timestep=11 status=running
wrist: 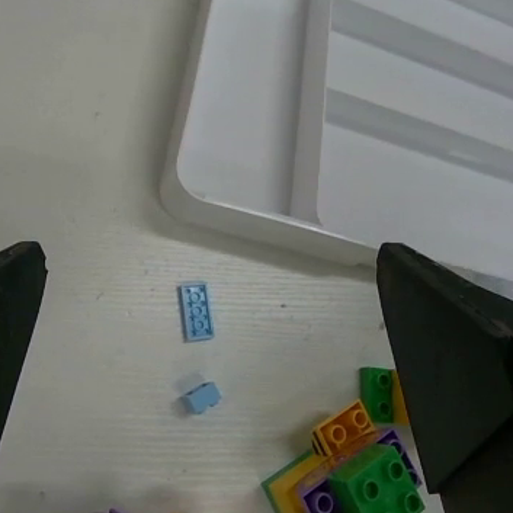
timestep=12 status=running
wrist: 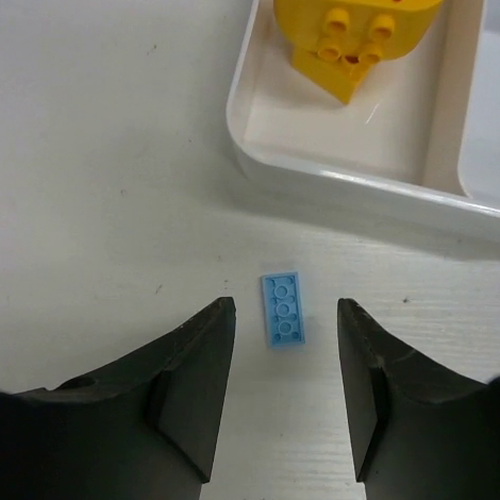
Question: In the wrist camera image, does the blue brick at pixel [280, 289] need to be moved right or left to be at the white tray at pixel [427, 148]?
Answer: right

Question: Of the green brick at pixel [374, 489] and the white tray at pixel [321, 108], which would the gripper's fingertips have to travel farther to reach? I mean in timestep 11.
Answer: the white tray

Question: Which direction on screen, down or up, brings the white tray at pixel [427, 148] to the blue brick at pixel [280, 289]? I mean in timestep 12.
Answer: down

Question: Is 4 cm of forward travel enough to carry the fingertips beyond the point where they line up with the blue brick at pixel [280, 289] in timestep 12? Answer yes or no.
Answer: yes

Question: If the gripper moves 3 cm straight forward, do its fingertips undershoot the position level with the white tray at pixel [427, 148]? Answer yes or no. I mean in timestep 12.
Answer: yes

